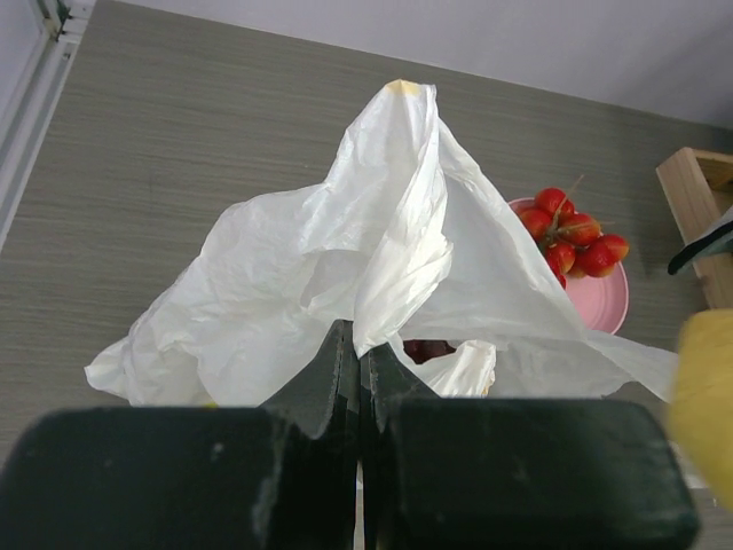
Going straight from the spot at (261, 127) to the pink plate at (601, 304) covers 18.6 inches.
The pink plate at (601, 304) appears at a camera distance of 21.8 inches.
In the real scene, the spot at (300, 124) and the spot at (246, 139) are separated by 2.9 inches, point to point.
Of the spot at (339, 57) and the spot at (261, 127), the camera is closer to the spot at (261, 127).
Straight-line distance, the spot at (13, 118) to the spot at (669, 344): 32.7 inches.
